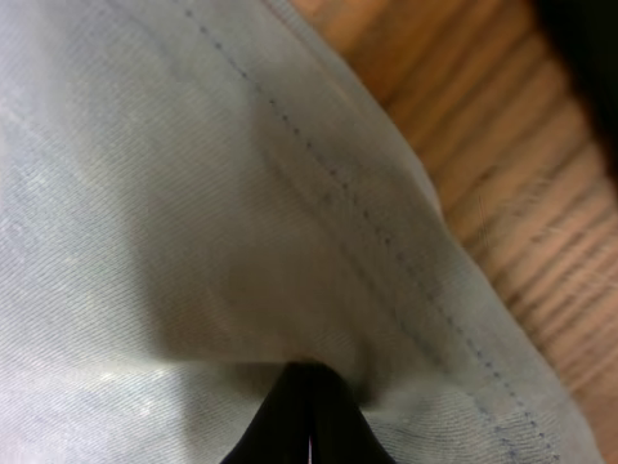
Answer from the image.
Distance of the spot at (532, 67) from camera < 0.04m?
no

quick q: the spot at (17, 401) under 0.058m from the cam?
no

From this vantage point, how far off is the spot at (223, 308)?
0.091m

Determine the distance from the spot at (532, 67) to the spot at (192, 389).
0.097m

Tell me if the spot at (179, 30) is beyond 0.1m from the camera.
no

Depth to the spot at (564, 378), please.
0.091m

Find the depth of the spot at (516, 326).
0.088m

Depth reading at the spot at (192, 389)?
0.100m

